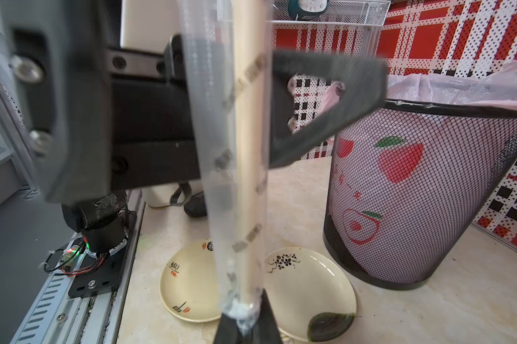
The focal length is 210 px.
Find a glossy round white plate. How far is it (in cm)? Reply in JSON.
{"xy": [309, 288], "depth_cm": 34.7}
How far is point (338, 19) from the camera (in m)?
0.58
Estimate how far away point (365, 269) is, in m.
0.35
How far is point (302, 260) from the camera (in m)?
0.39
